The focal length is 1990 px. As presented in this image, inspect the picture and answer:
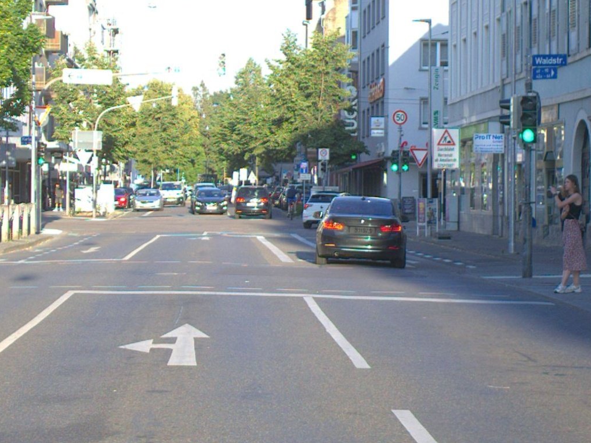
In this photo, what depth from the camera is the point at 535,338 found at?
64.0 feet

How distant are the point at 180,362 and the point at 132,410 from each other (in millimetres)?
3286

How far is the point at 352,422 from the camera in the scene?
12.4 m

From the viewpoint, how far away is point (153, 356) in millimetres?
16765

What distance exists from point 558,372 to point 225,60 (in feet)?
188

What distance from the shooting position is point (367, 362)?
16595mm

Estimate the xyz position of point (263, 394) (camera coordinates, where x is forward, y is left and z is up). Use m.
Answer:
(13.97, 0.23, -1.20)

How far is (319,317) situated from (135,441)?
33.9 feet

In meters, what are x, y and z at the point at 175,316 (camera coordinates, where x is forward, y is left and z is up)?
(21.48, 1.30, -1.03)

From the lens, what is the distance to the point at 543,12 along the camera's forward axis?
59258 mm

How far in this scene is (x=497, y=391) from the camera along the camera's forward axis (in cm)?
1439

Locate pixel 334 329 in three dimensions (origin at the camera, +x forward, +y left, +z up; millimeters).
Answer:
(20154, -397, -1085)

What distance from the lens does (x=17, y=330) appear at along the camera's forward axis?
19.8 m

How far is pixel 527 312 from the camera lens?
2300cm

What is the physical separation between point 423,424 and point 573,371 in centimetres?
395

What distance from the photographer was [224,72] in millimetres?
72540
